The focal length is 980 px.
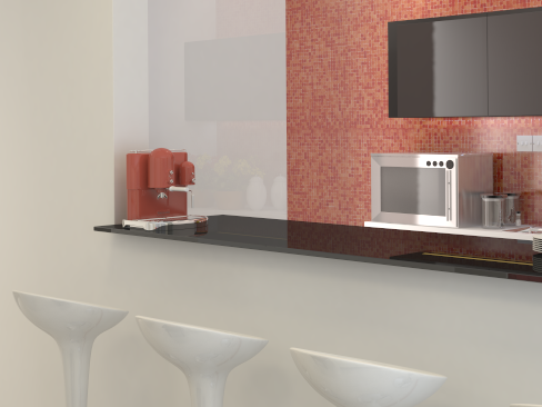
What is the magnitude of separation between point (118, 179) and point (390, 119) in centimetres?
325

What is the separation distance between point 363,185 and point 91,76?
3353 millimetres

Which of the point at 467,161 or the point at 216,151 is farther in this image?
the point at 467,161

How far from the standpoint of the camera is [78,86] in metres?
4.49

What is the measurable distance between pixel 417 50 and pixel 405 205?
3.40 ft

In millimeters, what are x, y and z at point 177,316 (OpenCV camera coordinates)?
(-380, 455, 4062)

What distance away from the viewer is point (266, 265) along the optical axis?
3669 millimetres

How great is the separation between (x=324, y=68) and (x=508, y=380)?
193 inches

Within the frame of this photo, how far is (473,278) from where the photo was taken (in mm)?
3012

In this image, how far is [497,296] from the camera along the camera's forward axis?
296 cm

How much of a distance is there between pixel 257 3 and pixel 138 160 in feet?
4.55

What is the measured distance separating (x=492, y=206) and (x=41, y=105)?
2888mm

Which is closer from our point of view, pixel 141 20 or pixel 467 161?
pixel 141 20

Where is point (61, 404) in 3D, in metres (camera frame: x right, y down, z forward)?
(-0.97, 0.93, 4.71)

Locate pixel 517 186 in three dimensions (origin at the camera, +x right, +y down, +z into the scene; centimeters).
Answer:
(162, -11, 643)

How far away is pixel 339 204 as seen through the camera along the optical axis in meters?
7.56

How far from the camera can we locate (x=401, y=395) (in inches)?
106

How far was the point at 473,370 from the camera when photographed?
304cm

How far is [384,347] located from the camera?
3285 millimetres

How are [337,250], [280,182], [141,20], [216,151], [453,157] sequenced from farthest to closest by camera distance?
[453,157] > [280,182] > [216,151] > [141,20] > [337,250]

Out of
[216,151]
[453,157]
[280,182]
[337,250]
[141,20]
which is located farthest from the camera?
[453,157]

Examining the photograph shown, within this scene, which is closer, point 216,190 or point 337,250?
point 337,250

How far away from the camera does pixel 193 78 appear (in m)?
4.83
